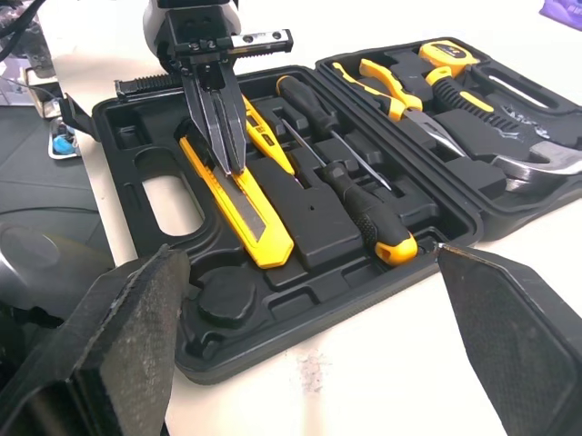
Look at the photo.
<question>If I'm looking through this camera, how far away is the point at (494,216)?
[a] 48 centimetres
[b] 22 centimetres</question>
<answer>[b] 22 centimetres</answer>
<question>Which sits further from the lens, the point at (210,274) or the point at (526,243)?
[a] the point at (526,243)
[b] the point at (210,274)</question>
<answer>[a] the point at (526,243)</answer>
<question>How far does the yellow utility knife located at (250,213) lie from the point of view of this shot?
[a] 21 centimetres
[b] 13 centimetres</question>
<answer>[a] 21 centimetres</answer>
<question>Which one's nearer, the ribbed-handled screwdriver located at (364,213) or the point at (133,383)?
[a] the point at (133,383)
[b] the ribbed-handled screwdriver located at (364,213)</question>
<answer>[a] the point at (133,383)</answer>
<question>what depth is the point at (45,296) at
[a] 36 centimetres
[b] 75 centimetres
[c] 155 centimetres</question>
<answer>[a] 36 centimetres</answer>
